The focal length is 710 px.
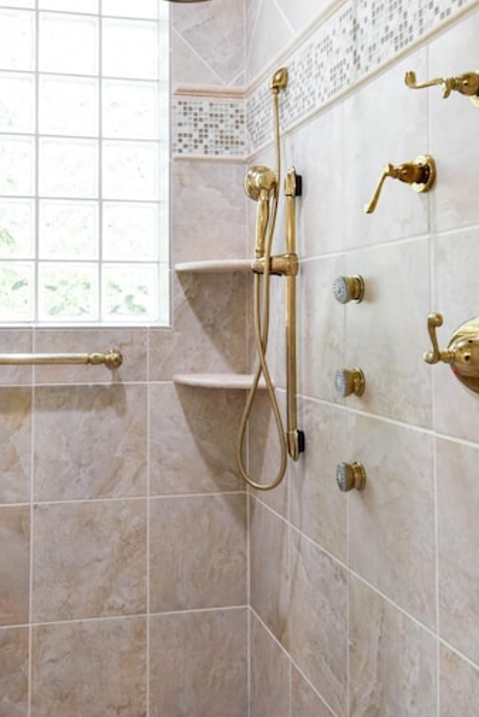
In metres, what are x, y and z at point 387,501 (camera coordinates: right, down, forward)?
(0.28, 0.27, 1.42)

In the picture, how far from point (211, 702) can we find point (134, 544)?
1.79 feet

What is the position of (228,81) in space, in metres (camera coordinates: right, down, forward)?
(-0.04, -0.88, 2.18)

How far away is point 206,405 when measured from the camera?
220cm

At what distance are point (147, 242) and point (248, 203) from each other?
1.13ft

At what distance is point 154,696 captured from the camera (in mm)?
2199

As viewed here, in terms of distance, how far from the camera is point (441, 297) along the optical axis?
1.23 metres

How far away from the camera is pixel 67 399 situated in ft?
6.79

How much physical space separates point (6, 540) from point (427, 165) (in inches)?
61.1

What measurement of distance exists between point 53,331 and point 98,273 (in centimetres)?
27

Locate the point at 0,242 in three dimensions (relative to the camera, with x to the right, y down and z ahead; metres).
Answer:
(-0.73, -0.36, 2.10)

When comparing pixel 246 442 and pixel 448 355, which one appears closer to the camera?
pixel 448 355

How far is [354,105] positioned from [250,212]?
723 mm

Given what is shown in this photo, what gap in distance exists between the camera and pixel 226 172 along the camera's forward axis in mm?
2202

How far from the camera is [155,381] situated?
2.14m

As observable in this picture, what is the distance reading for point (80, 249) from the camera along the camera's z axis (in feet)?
7.14

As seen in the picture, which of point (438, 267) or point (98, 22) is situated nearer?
point (438, 267)

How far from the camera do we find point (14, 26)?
6.88 ft

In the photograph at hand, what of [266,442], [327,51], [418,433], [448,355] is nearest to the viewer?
[448,355]

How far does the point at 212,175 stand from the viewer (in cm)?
219

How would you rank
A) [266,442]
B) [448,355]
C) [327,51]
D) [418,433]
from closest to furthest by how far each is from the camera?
[448,355] < [418,433] < [327,51] < [266,442]

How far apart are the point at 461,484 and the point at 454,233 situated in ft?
1.33

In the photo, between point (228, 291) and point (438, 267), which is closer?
point (438, 267)
